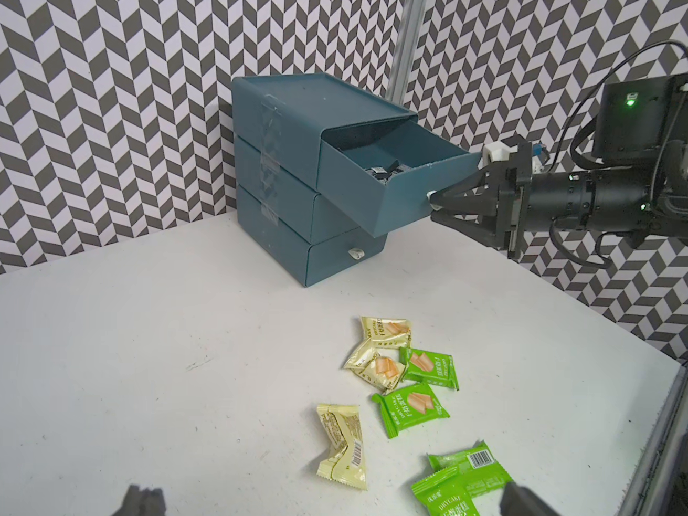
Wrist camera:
gripper pushed 12 in where it points... still short of the yellow packet at (x=342, y=467)? Answer yes or no.
No
In this picture, how far from the camera is the drawer at (x=300, y=207) (inches)? A rough figure will do. Digits only.
19
